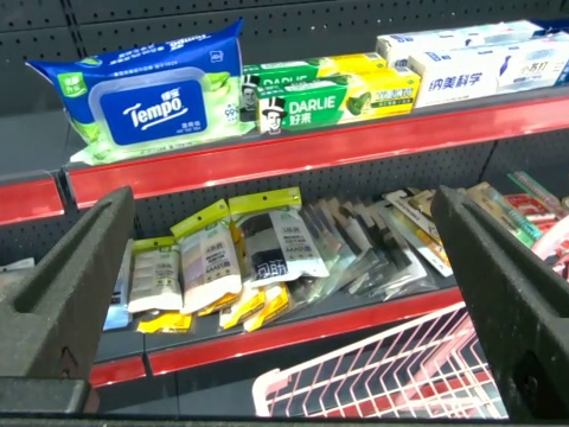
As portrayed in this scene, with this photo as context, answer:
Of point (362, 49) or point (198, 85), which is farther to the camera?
point (362, 49)

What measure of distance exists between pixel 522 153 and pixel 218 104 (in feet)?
3.020

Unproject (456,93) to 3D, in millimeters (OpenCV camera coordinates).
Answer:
(203, -143, 485)

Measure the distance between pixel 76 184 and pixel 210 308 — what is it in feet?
1.329

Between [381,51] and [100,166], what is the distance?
369 mm

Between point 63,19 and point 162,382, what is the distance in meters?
0.710

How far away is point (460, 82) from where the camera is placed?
1.560 ft

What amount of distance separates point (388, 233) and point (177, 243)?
0.449m

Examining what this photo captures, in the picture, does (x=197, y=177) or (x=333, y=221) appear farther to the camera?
(x=333, y=221)

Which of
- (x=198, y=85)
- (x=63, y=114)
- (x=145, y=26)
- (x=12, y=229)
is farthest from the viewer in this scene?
(x=12, y=229)

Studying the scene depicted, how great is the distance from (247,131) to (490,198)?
78.0 centimetres

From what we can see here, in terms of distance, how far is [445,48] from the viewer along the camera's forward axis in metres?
0.494

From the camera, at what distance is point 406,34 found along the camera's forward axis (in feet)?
1.667

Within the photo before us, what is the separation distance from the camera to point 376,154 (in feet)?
1.517

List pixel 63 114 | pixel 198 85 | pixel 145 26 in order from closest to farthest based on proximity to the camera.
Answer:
pixel 198 85
pixel 63 114
pixel 145 26

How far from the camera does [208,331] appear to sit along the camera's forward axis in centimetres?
71.0

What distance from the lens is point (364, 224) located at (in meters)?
0.853

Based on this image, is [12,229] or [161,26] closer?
[161,26]

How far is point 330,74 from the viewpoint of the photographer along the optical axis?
44.4cm

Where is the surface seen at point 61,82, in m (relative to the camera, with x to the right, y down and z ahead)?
(-0.192, -0.112, 0.320)

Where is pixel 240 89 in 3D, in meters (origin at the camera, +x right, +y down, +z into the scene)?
(-0.044, -0.122, 0.382)

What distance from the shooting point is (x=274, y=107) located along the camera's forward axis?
403 millimetres

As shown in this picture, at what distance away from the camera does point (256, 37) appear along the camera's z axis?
0.638m
